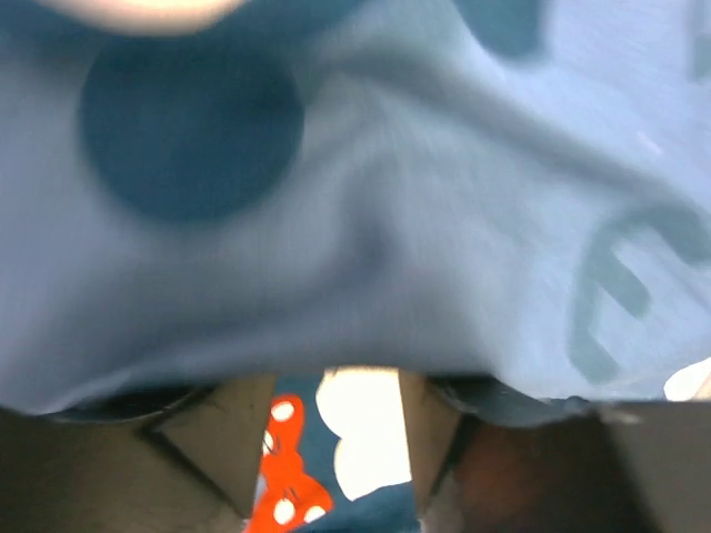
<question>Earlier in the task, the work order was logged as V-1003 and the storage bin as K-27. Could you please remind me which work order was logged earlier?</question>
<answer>V-1003</answer>
<question>Please compute the straight-line distance between the point at (x=389, y=223) and pixel (x=203, y=404).</question>
<answer>75 mm</answer>
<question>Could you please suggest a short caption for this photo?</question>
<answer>Close-up of patterned fabric above a gripper</answer>
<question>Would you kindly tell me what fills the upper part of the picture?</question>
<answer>It is a light blue-grey fabric with darker printed shapes.</answer>
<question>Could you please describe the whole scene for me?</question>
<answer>A blurry, pale blue cloth with dark printed shapes covers most of the view. Two gripper fingers are at the bottom edge, and between them is a dark blue-green surface with a red, white-spotted shape and a cream-coloured shape.</answer>
<question>Would you say pixel (x=520, y=440) lies more than 20 mm from where the camera is?</question>
<answer>yes</answer>
<question>Work out how far the point at (x=389, y=223) is from the camera's viewpoint.</question>
<answer>130 mm</answer>
